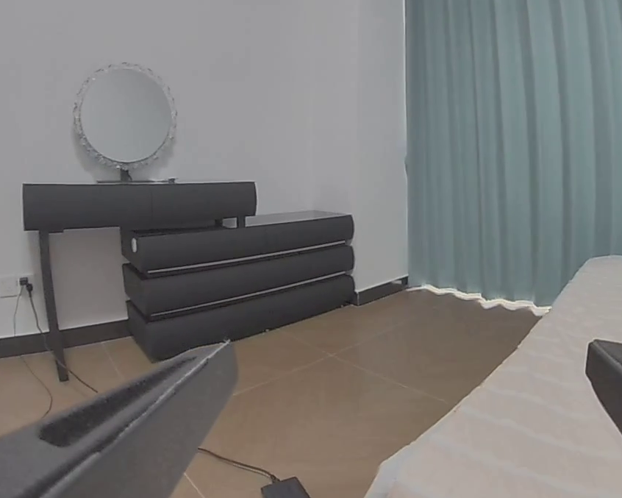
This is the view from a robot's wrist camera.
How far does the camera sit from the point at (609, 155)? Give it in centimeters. 146.2 centimeters
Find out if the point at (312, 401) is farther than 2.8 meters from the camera No
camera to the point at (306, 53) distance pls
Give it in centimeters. 232.9 centimeters
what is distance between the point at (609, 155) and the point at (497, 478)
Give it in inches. 70.0 inches
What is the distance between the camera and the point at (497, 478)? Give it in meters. 0.399 meters
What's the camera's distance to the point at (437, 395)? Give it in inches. 52.7 inches
